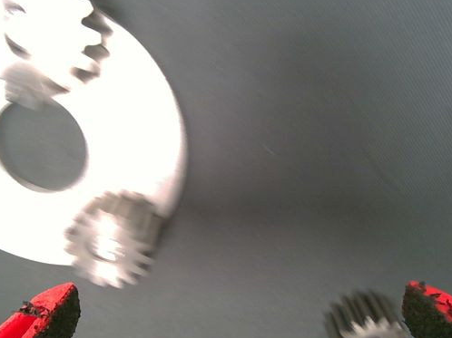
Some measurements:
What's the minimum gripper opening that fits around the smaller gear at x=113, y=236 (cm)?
Approximately 4.0 centimetres.
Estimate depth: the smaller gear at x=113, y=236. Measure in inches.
It's 6.4 inches away.
